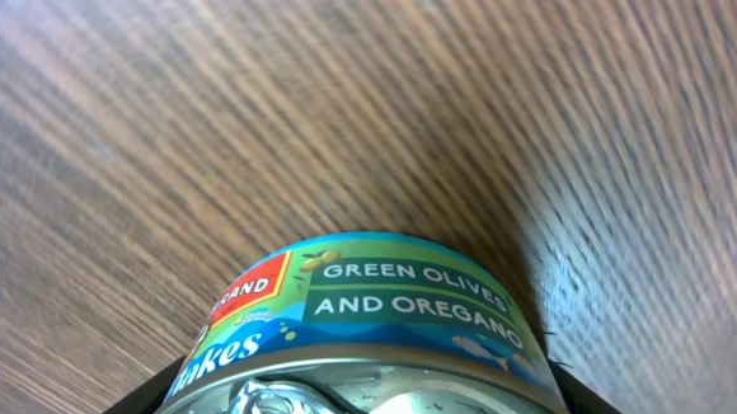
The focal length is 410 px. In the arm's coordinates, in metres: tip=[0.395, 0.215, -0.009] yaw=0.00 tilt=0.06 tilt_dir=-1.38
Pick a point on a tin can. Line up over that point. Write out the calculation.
Tin can: at (366, 356)
Spot straight below the gripper: (366, 362)
Gap right in the image: about 0.000 m
Gap up in the image: about 0.034 m
Image right, in the arm's axes = (cos(yaw), sin(yaw)) = (cos(0.00), sin(0.00)) = (1.000, 0.000)
Image up, in the arm's axes = (-sin(yaw), cos(yaw)) = (0.000, 1.000)
Move = gap right * image right + gap up * image up = 0.000 * (1.000, 0.000) + 0.034 * (0.000, 1.000) = (0.000, 0.034) m
Target = tip + move = (0.395, 0.215) + (0.000, 0.034) = (0.395, 0.249) m
Length of the move = sqrt(0.000^2 + 0.034^2) = 0.034 m
Lined up before moving (within 0.02 m)? 0.034 >= 0.02, so no
